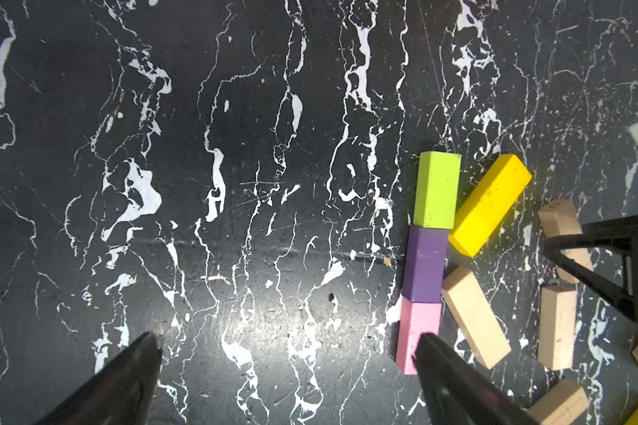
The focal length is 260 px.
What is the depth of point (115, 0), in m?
0.18
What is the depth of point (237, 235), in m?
0.21
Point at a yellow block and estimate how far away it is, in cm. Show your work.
Location: (494, 196)
Opposite edges: (455, 248), (520, 160)
Apparent size = √((520 - 455)² + (248 - 160)²) = 109 px
Physical size ≈ 9.4 cm
Distance = focal length · physical size / apparent size = 260 · 9.4 / 109 = 22.4 cm
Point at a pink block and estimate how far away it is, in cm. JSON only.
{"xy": [421, 315], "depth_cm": 22.7}
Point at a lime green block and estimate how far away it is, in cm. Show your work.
Location: (439, 165)
Opposite edges: (433, 227), (441, 152)
Apparent size = √((441 - 433)² + (227 - 152)²) = 75 px
Physical size ≈ 6.0 cm
Distance = focal length · physical size / apparent size = 260 · 6.0 / 75 = 20.8 cm
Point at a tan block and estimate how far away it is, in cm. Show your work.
Location: (462, 294)
Opposite edges: (451, 272), (498, 361)
Apparent size = √((498 - 451)² + (361 - 272)²) = 101 px
Physical size ≈ 9.3 cm
Distance = focal length · physical size / apparent size = 260 · 9.3 / 101 = 23.9 cm
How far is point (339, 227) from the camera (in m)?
0.22
